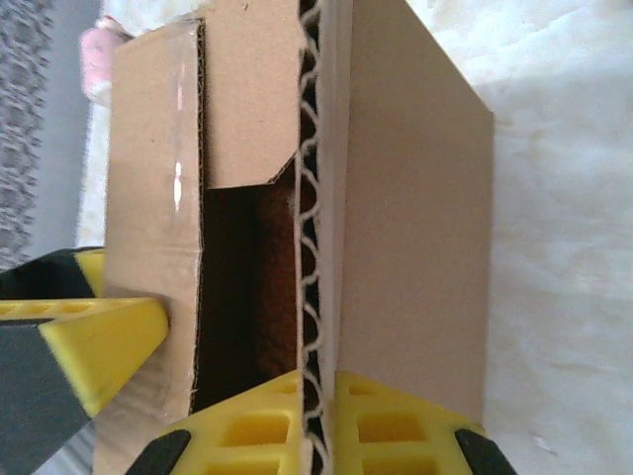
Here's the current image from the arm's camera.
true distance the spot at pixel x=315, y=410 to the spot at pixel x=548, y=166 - 0.212 m
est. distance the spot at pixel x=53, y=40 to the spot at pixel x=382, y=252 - 0.702 m
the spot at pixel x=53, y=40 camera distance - 0.588 m
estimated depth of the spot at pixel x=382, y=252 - 0.122 m
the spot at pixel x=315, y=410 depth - 0.064 m
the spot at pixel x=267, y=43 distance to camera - 0.124 m
